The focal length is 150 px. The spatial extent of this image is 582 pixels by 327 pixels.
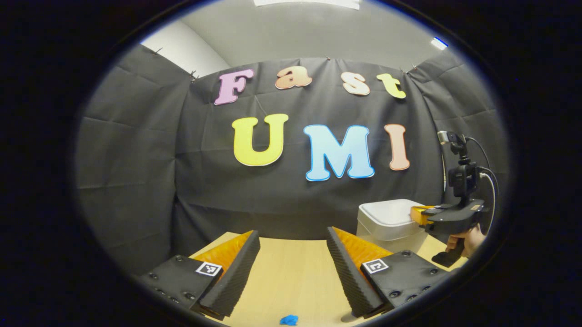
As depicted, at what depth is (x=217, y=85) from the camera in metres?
0.840

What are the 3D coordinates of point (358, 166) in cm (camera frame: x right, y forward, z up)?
(37.4, 73.4, 1.0)

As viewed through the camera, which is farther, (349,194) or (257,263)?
(349,194)

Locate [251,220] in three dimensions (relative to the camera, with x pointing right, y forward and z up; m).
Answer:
(-0.227, 0.776, -0.348)

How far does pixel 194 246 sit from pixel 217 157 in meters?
0.864

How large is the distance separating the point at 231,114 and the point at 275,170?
0.505 metres

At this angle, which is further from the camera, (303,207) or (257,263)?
(303,207)

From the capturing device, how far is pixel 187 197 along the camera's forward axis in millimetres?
818

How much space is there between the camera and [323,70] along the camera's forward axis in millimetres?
789

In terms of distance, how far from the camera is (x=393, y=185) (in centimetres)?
72.0

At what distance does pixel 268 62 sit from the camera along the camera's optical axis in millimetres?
819

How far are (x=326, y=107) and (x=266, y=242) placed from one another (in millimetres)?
967

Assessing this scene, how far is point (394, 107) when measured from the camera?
2.331 feet

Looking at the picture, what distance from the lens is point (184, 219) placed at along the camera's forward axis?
820mm

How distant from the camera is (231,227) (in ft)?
2.593

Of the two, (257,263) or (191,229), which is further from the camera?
(191,229)

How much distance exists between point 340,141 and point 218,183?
769 mm

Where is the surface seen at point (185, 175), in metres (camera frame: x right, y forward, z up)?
(-0.731, 0.823, -0.055)

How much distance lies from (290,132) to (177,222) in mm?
1103

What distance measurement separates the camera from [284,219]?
763 mm

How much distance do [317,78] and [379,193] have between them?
0.922 meters
